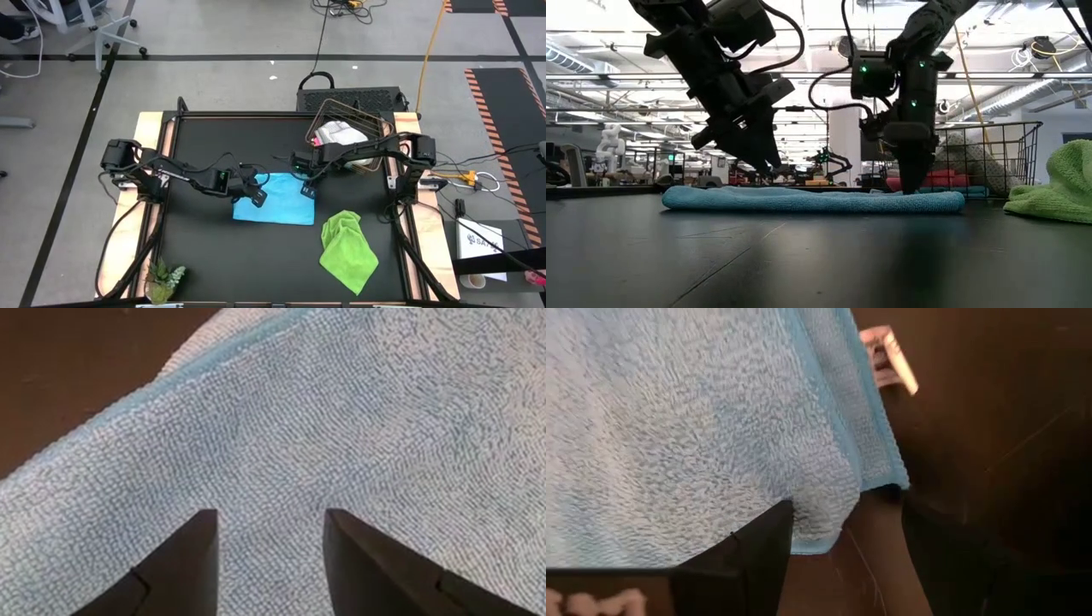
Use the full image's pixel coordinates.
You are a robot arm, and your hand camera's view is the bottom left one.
fingers to the cloth @ x=421, y=432 how far
(A) 4.7 centimetres
(B) 19.9 centimetres
(C) 9.7 centimetres
(D) 41.0 centimetres
-> C
